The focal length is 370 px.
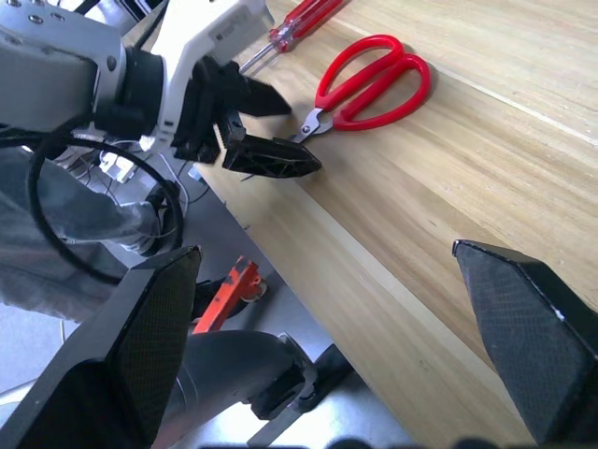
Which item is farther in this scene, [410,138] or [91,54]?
[410,138]

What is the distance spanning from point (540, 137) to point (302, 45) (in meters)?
0.231

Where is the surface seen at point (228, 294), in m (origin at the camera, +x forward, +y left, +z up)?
(0.847, 0.152, -0.163)

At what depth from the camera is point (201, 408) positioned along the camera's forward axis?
366 mm

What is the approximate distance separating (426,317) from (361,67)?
0.697 feet

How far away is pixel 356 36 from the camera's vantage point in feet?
1.091

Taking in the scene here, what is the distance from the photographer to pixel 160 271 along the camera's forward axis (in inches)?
3.09

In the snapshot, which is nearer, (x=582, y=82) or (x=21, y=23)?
(x=21, y=23)

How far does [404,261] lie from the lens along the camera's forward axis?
22.6 centimetres

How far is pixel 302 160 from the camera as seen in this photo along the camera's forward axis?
0.855ft

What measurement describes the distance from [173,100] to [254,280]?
2.343 feet

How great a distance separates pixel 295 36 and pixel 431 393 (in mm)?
328

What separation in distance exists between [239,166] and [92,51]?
0.105m

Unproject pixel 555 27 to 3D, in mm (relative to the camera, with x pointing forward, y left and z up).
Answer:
(256, -185, 139)

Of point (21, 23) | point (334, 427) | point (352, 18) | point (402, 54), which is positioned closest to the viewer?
point (21, 23)

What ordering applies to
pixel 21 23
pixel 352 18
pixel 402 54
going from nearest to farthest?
pixel 21 23
pixel 402 54
pixel 352 18

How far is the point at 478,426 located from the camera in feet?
0.577

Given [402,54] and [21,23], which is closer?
[21,23]

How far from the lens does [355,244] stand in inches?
9.60

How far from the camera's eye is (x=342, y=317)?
227 millimetres

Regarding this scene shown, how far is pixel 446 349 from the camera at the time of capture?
0.644ft

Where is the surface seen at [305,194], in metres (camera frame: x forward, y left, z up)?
(0.278, -0.008, 0.022)

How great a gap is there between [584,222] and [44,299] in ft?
3.255
